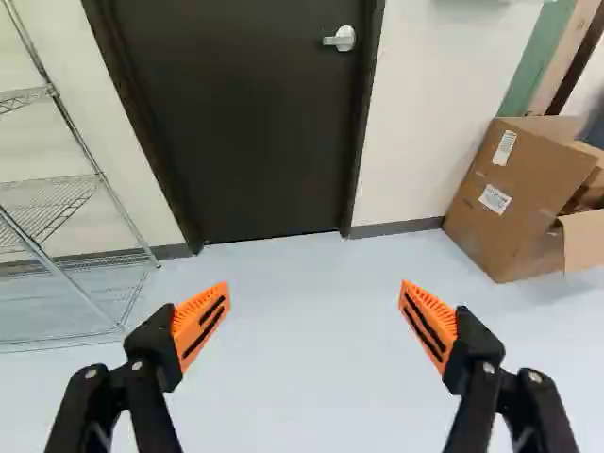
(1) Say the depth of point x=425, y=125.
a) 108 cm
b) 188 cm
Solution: a)
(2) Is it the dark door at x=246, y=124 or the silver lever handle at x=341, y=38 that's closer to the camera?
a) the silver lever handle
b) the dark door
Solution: a)
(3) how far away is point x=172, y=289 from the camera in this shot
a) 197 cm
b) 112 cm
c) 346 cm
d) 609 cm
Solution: b)
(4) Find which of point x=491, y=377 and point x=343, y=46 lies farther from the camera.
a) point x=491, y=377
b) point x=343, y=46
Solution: b)
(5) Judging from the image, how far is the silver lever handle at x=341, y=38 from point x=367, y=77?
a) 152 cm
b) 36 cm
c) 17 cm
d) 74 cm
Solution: c)
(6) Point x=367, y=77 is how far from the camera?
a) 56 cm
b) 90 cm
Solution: b)
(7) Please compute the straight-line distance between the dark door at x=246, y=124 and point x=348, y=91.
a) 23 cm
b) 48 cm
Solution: b)
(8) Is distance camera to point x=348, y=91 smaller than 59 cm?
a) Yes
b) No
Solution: b)
